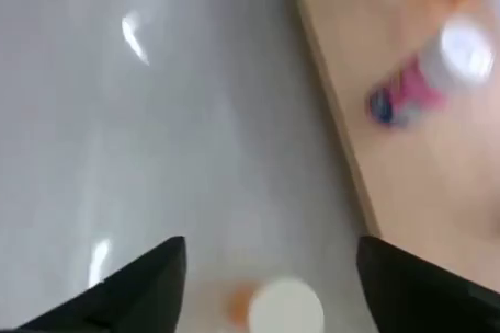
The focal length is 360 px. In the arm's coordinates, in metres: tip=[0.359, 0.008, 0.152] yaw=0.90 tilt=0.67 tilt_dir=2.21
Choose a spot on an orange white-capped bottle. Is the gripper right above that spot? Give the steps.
Orange white-capped bottle: pixel (275, 313)
Spot straight below the gripper: (217, 281)
Offset right in the image ~ 0.025 m
Offset up in the image ~ -0.021 m
Image right, in the arm's axes = (cos(yaw), sin(yaw)) = (cos(0.90), sin(0.90)) = (0.622, 0.783)
Image up, in the arm's axes = (-sin(yaw), cos(yaw)) = (-0.783, 0.622)
Move = offset right * image right + offset up * image up = 0.025 * (0.622, 0.783) + (-0.021) * (-0.783, 0.622) = (0.032, 0.007) m
Goal = tip + move = (0.359, 0.008) + (0.032, 0.007) = (0.391, 0.015) m
Distance to move = sqrt(0.032**2 + 0.007**2) = 0.033 m
Lined up (within 0.02 m)? 0.033 >= 0.02, so no
